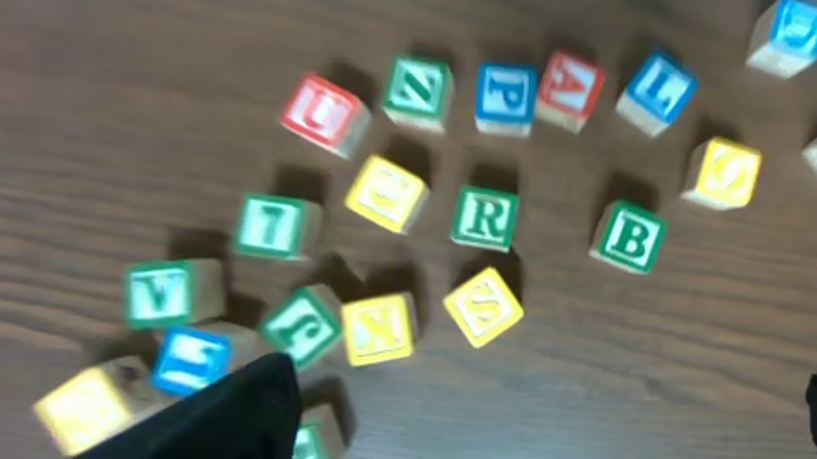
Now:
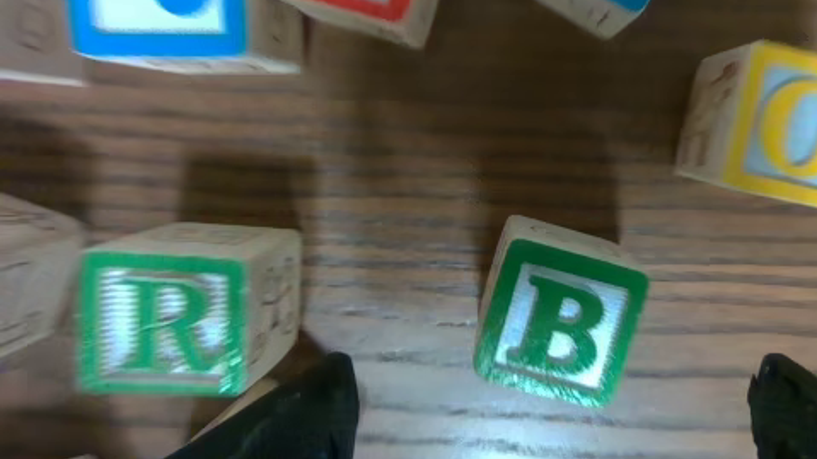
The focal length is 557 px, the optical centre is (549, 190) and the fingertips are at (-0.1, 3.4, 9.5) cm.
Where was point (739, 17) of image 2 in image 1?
[710, 131]
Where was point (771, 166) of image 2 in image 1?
[718, 186]
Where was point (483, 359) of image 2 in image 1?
[601, 248]
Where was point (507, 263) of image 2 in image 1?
[614, 210]
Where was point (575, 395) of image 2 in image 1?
[634, 268]
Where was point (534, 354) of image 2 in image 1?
[621, 249]
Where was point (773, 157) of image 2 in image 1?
[718, 183]
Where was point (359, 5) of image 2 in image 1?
[571, 111]
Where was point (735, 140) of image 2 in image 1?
[703, 177]
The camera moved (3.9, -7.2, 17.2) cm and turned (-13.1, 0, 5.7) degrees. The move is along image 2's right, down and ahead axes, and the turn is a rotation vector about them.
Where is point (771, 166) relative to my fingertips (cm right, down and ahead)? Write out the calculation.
In image 1: (718, 186)
Lens distortion: small
With the camera's turn undone = (718, 186) rotated by (13.1, 0, -5.7) degrees = (716, 39)
Shift in y = 39 - 166 = -127 px
Pixels from centre = 39 - 190 = -151 px
Depth = (focal length · move down - pixels from centre · move ahead) / shift = (557 · (-7.2) - (-151) · 17.2) / (-127) = (-4010.4 - (-2597.2)) / (-127) = -1413.2 / (-127) = 11.1 cm
Right of the camera = (x - centre x) · depth / focal length = (771 - 549) · 11.1 / 557 = 4.4 cm
Down from the camera = (y - centre y) · depth / focal length = (166 - 190) · 11.1 / 557 = -0.5 cm
From the fingertips = (right, down, depth) - fingertips = (4.4, -0.5, 11.1) - (-0.1, 3.4, 9.5) = (4.5, -3.9, 1.6) cm
Would closing now pinch that exact spot? no
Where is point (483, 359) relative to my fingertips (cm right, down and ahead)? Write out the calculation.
In image 1: (601, 248)
Lens distortion: small
With the camera's turn undone = (601, 248) rotated by (13.1, 0, -5.7) degrees = (600, 115)
Shift in y = 115 - 359 = -244 px
Pixels from centre = 115 - 190 = -75 px
Depth = (focal length · move down - pixels from centre · move ahead) / shift = (557 · (-7.2) - (-75) · 17.2) / (-244) = (-4010.4 - (-1290)) / (-244) = -2720.4 / (-244) = 11.1 cm
Right of the camera = (x - centre x) · depth / focal length = (483 - 549) · 11.1 / 557 = -1.3 cm
Down from the camera = (y - centre y) · depth / focal length = (359 - 190) · 11.1 / 557 = 3.4 cm
From the fingertips = (right, down, depth) - fingertips = (-1.3, 3.4, 11.1) - (-0.1, 3.4, 9.5) = (-1.2, 0.0, 1.6) cm
Would closing now pinch that exact spot? maybe
